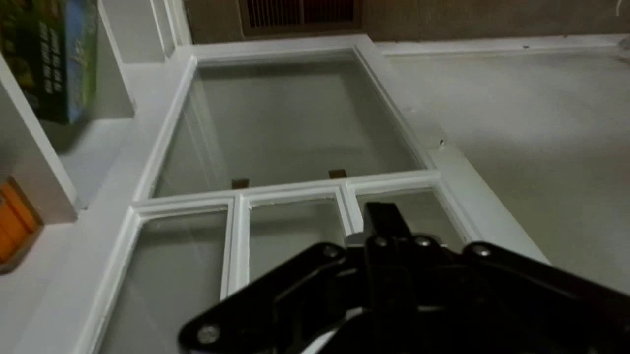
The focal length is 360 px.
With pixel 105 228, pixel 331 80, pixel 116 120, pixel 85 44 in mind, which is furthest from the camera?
pixel 331 80

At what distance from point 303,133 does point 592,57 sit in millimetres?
879

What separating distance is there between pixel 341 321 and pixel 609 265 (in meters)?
0.48

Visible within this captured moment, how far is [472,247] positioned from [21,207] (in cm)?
51.2

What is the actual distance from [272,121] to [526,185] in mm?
452

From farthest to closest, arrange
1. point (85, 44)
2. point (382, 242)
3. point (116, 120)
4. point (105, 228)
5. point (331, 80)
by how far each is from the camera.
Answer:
point (331, 80) > point (116, 120) > point (85, 44) > point (105, 228) > point (382, 242)

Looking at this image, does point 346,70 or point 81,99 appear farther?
point 346,70

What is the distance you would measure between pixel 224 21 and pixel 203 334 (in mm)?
1023

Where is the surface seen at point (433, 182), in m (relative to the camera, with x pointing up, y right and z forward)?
(-0.005, 0.163, 0.506)

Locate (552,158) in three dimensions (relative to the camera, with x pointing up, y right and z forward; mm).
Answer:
(36, 405, 624)

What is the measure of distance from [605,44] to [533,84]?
0.42m

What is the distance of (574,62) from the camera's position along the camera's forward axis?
3.169ft

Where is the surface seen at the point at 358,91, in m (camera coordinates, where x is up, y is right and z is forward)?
(0.196, 0.092, 0.808)

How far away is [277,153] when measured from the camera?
0.62 m

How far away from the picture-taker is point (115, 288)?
37.5 cm

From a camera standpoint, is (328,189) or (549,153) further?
(549,153)

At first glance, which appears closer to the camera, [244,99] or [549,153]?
[549,153]

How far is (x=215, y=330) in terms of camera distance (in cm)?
8.6

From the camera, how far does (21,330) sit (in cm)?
36.5

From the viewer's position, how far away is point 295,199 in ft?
1.60

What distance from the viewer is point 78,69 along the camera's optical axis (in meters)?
0.53

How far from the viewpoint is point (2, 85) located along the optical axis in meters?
0.36

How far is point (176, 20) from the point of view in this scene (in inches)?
35.53
